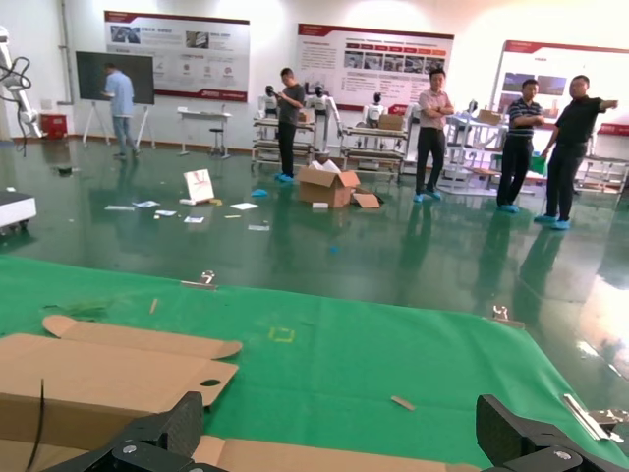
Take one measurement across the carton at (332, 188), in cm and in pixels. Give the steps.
True size ≈ 57.5 cm
Opposite edges: (300, 185), (351, 190)
Size in pixels = √((351 - 300)² + (190 - 185)²) = 51 px
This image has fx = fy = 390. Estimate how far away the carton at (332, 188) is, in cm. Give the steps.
Depth = focal length × true size / size in pixels = 390 × 57.5 / 51 = 439.7 cm
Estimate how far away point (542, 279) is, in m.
2.627
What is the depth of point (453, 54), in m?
4.791
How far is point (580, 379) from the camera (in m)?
1.608
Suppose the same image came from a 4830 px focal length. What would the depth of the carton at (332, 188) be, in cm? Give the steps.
Depth = focal length × true size / size in pixels = 4830 × 57.5 / 51 = 5445.6 cm
